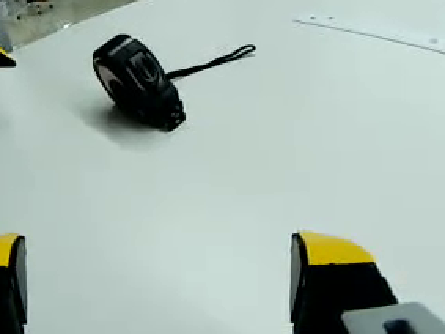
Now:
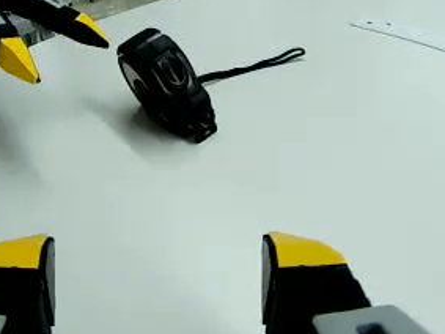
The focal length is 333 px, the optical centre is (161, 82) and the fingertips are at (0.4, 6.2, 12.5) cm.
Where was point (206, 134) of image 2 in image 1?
[176, 123]
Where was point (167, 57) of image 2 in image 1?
[140, 58]
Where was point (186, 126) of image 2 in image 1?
[159, 117]
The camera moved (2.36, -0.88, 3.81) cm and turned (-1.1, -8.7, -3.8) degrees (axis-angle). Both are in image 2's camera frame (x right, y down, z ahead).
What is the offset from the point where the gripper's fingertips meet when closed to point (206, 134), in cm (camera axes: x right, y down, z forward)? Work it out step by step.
Same point in image 1: (176, 123)
Lens distortion: small
Corrected for the turn = (176, 123) rotated by (1.1, 8.7, 3.8) degrees = (225, 120)
Shift in x = 225 - 206 = 19 px
Pixels from centre = 225 - 161 = 64 px
Depth = (focal length * move right - pixels from centre * move ahead) / shift = (333 * 2.36 - 64 * 3.81) / 19 = (785.88 - 243.84) / 19 = 542.04 / 19 = 28.5 cm
Right of the camera = (x - centre x) * depth / focal length = (206 - 161) * 28.5 / 333 = 3.9 cm
Down from the camera = (y - centre y) * depth / focal length = (134 - 82) * 28.5 / 333 = 4.5 cm
Offset = (right, down, depth) - fingertips = (3.9, 4.5, 28.5) - (0.4, 6.2, 12.5) = (3.5, -1.7, 16.0) cm
Would closing now pinch that exact spot? no
